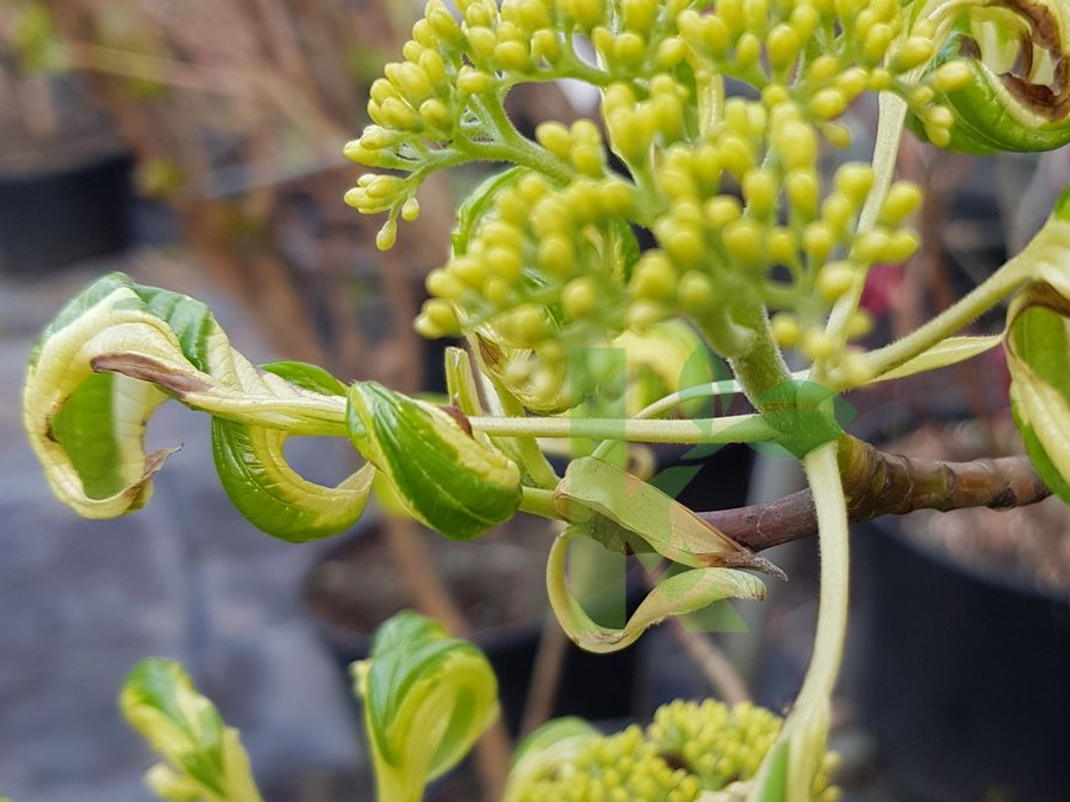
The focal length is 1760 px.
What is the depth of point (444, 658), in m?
0.262
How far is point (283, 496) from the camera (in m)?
0.198
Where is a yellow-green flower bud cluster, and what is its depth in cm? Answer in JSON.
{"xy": [689, 24], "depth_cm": 17.3}
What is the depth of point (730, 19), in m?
0.173
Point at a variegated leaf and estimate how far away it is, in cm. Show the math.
Location: (187, 367)
Edges: (31, 357), (369, 481)
Span in pixels = √((369 − 31)² + (481 − 357)²) = 360 px
Real span ≈ 4.0 cm
Distance from the camera = focal length × real span / span in pixels = 1760 × 4.0 / 360 = 19.6 cm
